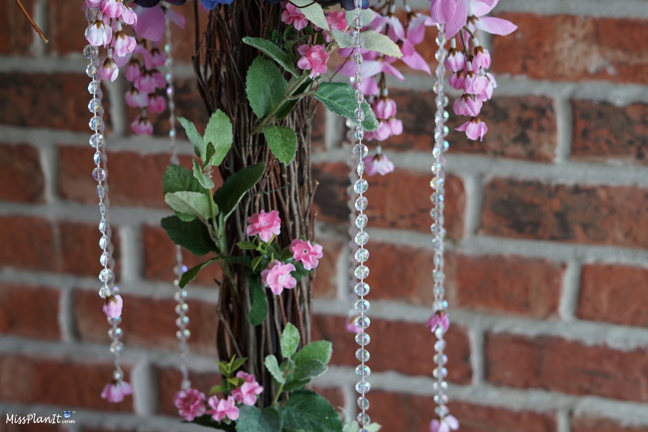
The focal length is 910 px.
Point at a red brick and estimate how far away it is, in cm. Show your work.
Pixel: (501, 120)
Endpoints: (396, 116), (555, 131)
Size in the image = sqrt((555 - 396)^2 + (131 - 116)^2) = 160 px
Real size: about 17.6 cm
Distance from the camera = focal length * real size / size in the image = 910 * 17.6 / 160 = 100.1 cm
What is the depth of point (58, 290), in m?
1.16
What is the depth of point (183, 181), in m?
0.75
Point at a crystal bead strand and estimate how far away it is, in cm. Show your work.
Pixel: (439, 225)
Endpoints: (439, 24), (439, 419)
Size in the image = 419 - 24 = 395 px
Real size: about 35.0 cm
Distance from the camera = focal length * real size / size in the image = 910 * 35.0 / 395 = 80.6 cm
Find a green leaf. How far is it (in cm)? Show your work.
Pixel: (344, 102)
Endpoints: (319, 85), (377, 124)
Size in the image = sqrt((377 - 319)^2 + (124 - 85)^2) = 70 px
Real size: about 5.3 cm
Distance from the camera = focal length * real size / size in the image = 910 * 5.3 / 70 = 68.9 cm
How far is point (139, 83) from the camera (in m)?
0.81
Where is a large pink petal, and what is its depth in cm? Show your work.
Pixel: (496, 25)
Endpoints: (475, 22), (516, 29)
Size in the image = sqrt((516 - 475)^2 + (29 - 22)^2) = 42 px
Real size: about 3.4 cm
Distance from the camera = focal length * real size / size in the image = 910 * 3.4 / 42 = 73.7 cm
